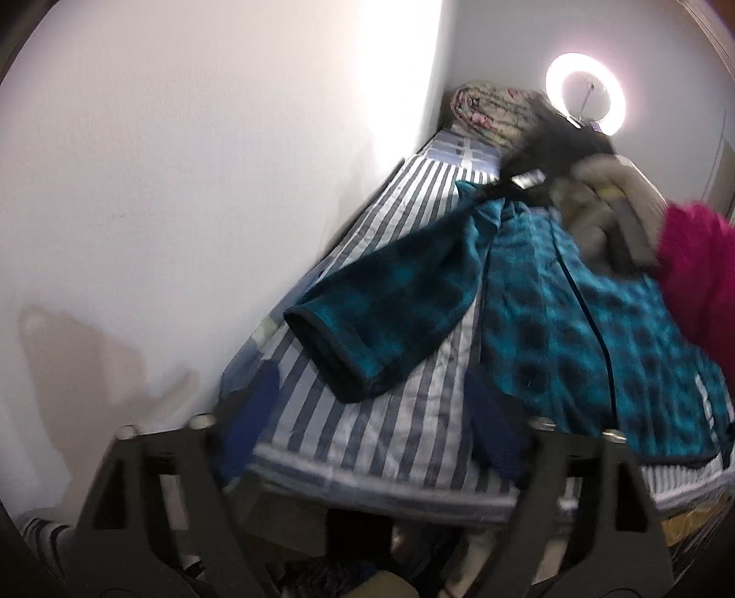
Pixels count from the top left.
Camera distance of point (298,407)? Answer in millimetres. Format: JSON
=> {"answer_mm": 212}
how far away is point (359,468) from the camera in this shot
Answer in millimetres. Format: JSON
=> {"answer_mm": 184}
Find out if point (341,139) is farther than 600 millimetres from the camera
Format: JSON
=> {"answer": false}
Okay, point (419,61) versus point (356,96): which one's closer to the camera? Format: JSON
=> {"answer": "point (356,96)"}
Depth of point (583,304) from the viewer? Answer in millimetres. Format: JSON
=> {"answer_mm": 324}
